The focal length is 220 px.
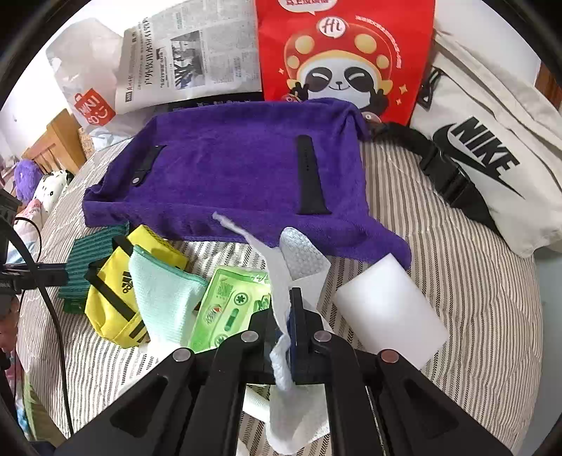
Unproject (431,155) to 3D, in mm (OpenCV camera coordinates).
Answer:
(183, -104, 211)

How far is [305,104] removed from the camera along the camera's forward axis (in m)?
0.256

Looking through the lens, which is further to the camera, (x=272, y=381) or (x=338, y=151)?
(x=338, y=151)

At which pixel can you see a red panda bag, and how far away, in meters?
(341, 60), 0.202 meters

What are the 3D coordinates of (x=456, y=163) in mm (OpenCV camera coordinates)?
(201, -89, 183)

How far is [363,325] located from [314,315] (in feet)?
0.170

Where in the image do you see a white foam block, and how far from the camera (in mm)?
(390, 309), 122 mm

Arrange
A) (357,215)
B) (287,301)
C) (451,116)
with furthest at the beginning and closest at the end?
1. (451,116)
2. (357,215)
3. (287,301)

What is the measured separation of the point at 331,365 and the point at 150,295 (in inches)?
5.45

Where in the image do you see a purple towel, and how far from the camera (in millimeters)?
(239, 172), 232 millimeters

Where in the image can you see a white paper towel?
(292, 267)

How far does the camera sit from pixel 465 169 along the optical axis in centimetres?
18.5

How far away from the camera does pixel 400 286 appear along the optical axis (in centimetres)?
12.9

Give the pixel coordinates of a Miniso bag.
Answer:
(88, 95)

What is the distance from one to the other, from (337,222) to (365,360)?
0.335ft

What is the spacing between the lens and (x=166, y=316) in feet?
0.429

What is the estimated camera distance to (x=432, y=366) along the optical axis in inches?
4.79

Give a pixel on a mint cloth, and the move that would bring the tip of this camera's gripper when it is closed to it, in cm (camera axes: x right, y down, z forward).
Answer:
(165, 298), offset (-9.0, 0.8, 0.9)

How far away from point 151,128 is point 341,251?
0.356 m

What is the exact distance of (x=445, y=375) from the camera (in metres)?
0.115

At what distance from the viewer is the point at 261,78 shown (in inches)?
10.17

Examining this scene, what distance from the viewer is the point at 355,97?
0.242 metres

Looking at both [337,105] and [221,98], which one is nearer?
[337,105]
